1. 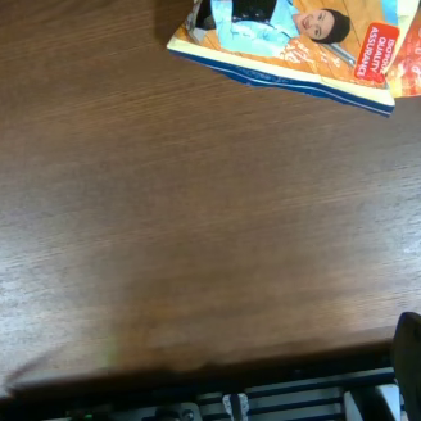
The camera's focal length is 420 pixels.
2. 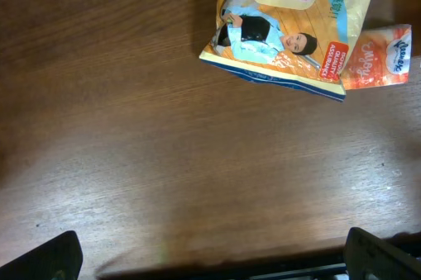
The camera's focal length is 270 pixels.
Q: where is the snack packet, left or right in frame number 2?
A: right
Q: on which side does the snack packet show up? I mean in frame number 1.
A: right
